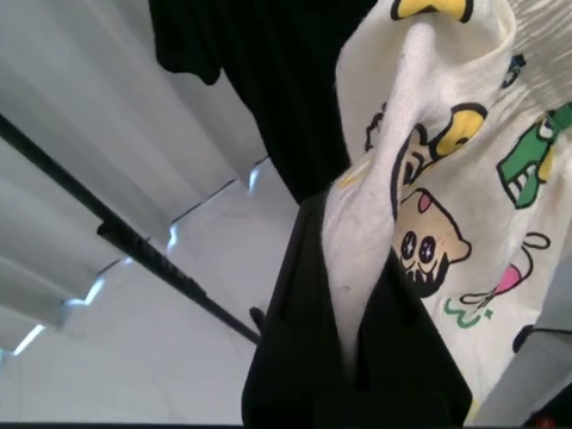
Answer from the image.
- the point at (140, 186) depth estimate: 142.0cm
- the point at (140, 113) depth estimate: 124.5cm
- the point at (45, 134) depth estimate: 112.6cm
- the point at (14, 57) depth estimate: 98.3cm
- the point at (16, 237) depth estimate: 129.9cm
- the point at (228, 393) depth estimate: 115.0cm
